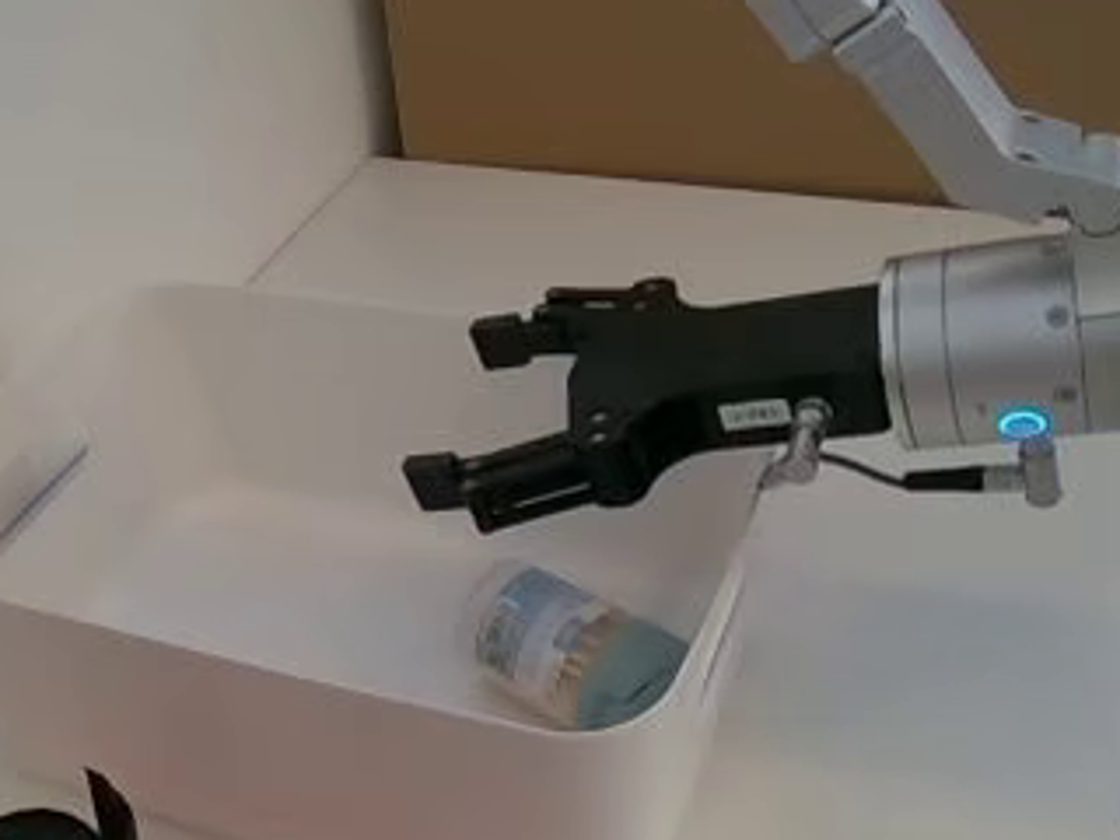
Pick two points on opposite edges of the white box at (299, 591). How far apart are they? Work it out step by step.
Physical size ~ 21.7 cm
Edge pixels: (226, 835), (385, 309)
Size in the image = sqrt((385 - 226)**2 + (835 - 309)**2) = 550 px
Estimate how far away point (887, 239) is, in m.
0.790
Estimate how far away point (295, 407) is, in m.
0.610
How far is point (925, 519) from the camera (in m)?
0.604
